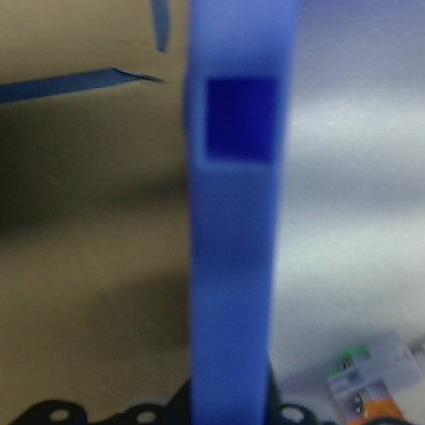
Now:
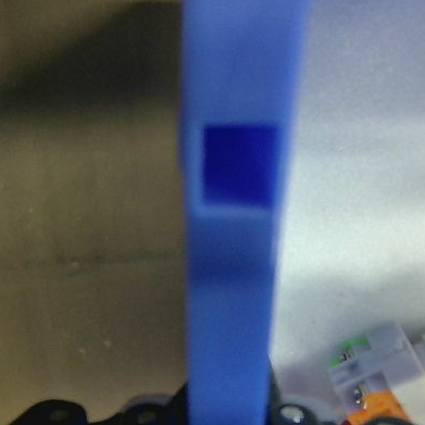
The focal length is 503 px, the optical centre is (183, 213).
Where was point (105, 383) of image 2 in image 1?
out of view
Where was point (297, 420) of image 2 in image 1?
on the gripper
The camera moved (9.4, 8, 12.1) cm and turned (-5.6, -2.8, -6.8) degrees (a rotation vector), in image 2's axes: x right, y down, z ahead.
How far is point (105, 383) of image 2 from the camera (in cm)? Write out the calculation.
In image 1: out of view, so can't triangulate
Depth by eye ≈ 27.4 cm
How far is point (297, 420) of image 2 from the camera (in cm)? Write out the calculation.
In image 1: it moves with the camera, so can't triangulate
Depth by eye ≈ 11.0 cm
